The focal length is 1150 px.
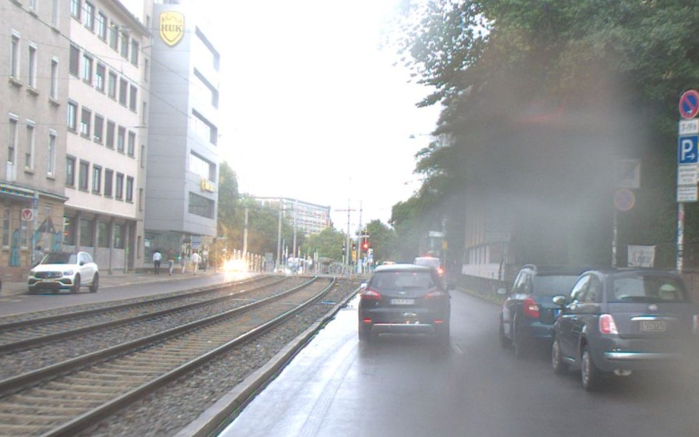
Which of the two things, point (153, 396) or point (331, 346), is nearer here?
point (153, 396)

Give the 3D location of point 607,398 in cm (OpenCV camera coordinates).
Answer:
(299, 198, 1308)

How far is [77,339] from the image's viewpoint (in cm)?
2033

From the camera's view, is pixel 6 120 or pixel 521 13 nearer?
pixel 521 13

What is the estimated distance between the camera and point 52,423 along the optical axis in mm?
11020

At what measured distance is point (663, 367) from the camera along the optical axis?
14451mm

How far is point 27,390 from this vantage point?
13.1 metres

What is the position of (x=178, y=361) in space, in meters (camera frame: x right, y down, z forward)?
(-2.56, 2.04, 17.31)

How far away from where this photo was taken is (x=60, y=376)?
47.9 feet

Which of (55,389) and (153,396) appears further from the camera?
(55,389)

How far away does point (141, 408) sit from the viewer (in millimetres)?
11778

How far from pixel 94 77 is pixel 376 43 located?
4305 cm

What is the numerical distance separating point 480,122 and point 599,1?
11.4m

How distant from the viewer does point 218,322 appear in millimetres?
26818

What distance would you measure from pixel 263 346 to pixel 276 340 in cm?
241

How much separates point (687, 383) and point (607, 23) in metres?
9.75

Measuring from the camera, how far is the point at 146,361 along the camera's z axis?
17118 millimetres

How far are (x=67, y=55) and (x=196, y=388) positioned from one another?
1863 inches

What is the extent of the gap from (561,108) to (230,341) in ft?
39.8

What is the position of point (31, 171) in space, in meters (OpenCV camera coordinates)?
(-14.32, -1.99, 52.88)

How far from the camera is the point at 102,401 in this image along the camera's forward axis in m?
12.5

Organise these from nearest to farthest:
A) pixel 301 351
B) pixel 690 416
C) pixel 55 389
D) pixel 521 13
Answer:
1. pixel 690 416
2. pixel 55 389
3. pixel 301 351
4. pixel 521 13

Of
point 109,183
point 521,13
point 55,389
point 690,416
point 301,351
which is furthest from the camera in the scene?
point 109,183
